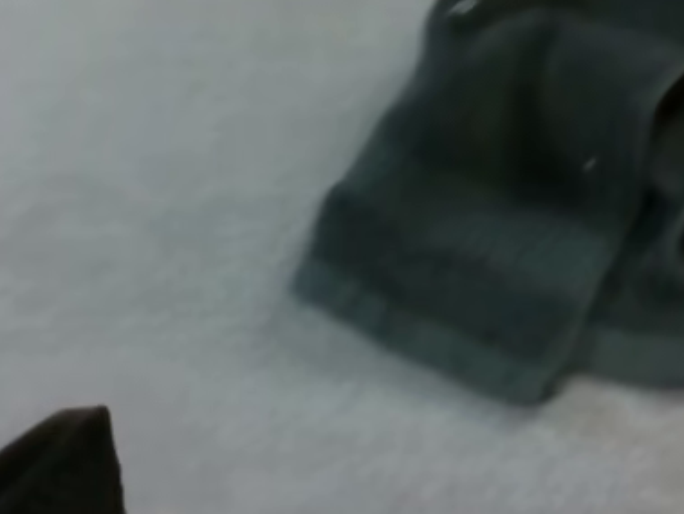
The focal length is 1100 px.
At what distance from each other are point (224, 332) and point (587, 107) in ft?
0.547

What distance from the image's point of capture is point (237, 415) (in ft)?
1.381

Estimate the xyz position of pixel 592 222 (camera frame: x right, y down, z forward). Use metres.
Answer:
(0.091, -0.012, 0.393)

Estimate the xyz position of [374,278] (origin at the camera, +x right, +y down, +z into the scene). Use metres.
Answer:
(0.012, 0.008, 0.409)

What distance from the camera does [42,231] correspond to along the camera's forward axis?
49.2 cm

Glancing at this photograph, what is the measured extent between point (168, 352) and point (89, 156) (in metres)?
0.111

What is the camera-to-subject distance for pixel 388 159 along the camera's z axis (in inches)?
16.06

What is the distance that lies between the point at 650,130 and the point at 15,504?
313 millimetres

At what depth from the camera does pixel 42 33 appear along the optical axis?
0.547 m

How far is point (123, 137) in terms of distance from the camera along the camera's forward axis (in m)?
0.500

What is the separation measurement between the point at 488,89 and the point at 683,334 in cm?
11.1

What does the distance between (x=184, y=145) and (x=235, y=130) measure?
2.4 centimetres

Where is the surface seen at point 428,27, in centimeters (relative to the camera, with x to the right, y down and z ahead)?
(3.3, -8.7, 41.4)

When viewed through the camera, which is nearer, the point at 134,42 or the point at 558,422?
the point at 558,422

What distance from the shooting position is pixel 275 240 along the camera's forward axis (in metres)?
0.449

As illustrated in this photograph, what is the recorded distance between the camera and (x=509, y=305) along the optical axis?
0.393 meters

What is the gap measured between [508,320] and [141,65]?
225mm

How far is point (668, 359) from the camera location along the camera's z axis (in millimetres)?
371

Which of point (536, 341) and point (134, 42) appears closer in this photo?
point (536, 341)

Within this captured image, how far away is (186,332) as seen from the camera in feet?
1.459
